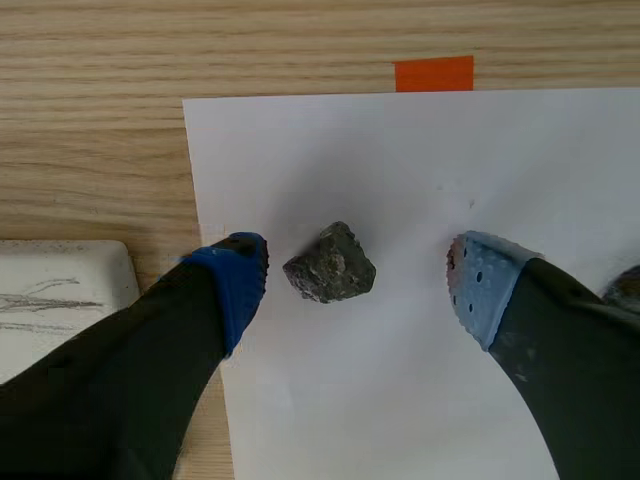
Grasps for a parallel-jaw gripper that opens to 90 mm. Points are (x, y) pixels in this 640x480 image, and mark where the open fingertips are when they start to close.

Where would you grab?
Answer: [[248, 252], [411, 277]]

